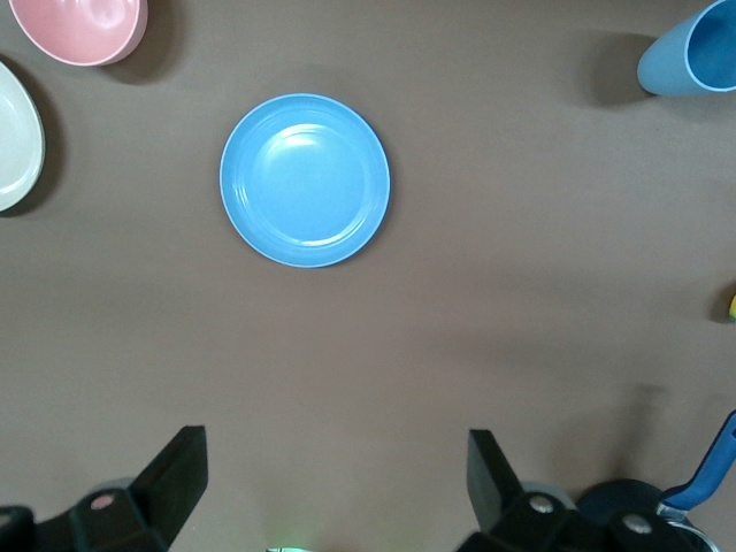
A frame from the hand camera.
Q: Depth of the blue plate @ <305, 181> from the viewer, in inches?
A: The blue plate @ <305, 181> sits about 21.0 inches away.
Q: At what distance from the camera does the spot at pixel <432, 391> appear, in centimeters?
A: It's roughly 59.8 centimeters from the lens.
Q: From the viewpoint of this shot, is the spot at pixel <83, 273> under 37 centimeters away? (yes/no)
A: no
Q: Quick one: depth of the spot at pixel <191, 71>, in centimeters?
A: 51.2 centimeters.
